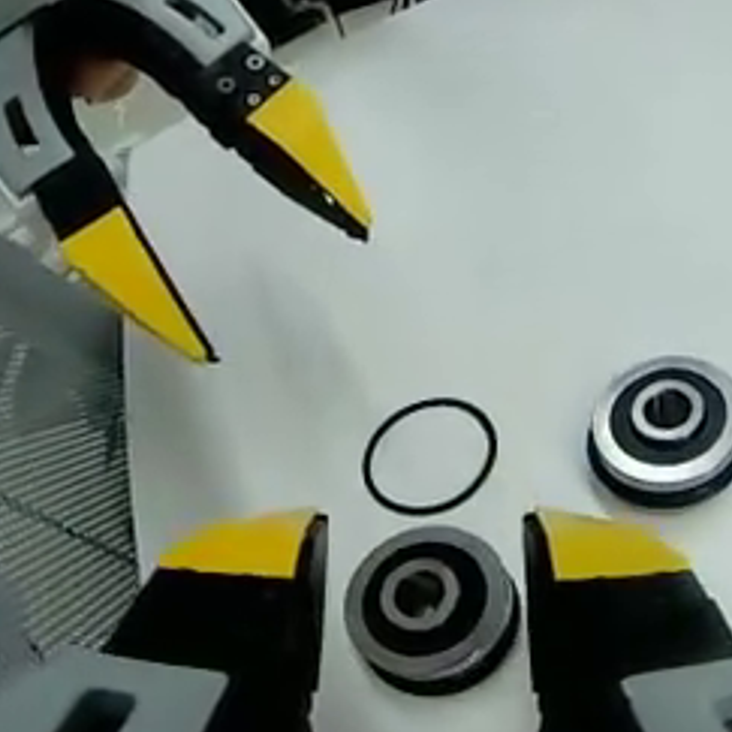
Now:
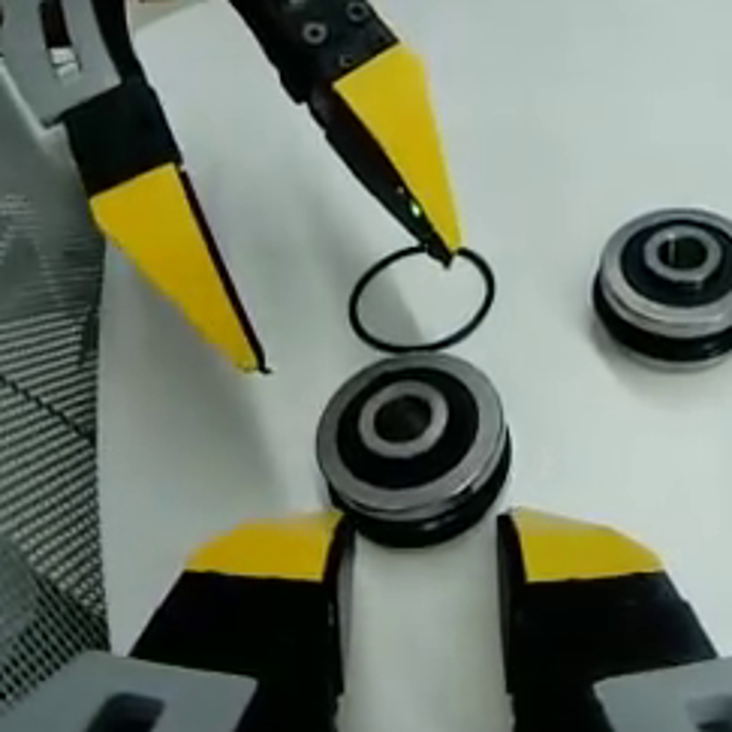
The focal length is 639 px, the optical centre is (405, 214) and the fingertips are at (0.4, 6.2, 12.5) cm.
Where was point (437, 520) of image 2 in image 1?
[458, 676]
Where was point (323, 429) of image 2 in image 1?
[350, 596]
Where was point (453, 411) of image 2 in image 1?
[464, 584]
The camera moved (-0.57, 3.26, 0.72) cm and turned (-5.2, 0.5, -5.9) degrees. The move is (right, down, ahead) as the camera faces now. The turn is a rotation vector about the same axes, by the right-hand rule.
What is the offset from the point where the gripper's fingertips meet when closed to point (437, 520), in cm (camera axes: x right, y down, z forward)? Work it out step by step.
Same point in image 1: (458, 676)
Lens distortion: too large to triangulate
Depth ≈ 11.8 cm
Right of the camera ≈ 0.6 cm
Down from the camera ≈ 6.1 cm
From the fingertips = (right, down, depth) - fingertips = (0.6, 6.1, 11.8) - (0.4, 6.2, 12.5) = (0.2, -0.1, -0.7) cm
Between the fingers? yes
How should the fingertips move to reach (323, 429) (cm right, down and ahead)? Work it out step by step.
Same point in image 1: (350, 596)
Lens distortion: too large to triangulate
Depth ≈ 13.6 cm
Right of the camera ≈ -1.8 cm
Down from the camera ≈ 4.8 cm
From the fingertips = (right, down, depth) - fingertips = (-1.8, 4.8, 13.6) - (0.4, 6.2, 12.5) = (-2.2, -1.4, 1.1) cm
Between the fingers? maybe
